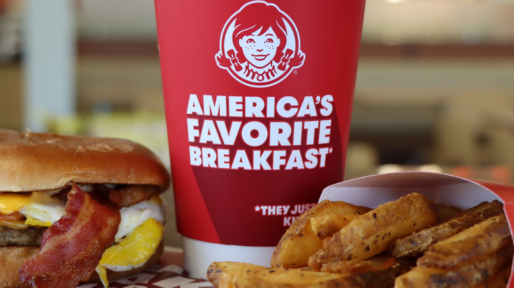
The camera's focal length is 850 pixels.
Distance of the bacon strip at [132, 194] from the lens?
1: 3.8cm 2: 35.2cm 3: 8.0cm 4: 16.7cm
Answer: 2
Please tell me the depth of the french fry at [375, 231] as seen from the camera.
1: 27.5cm 2: 55.0cm
Answer: 1
Tell me the distance from the viewpoint to the spot at pixel [482, 237].
1: 48.0cm 2: 26.5cm
Answer: 2
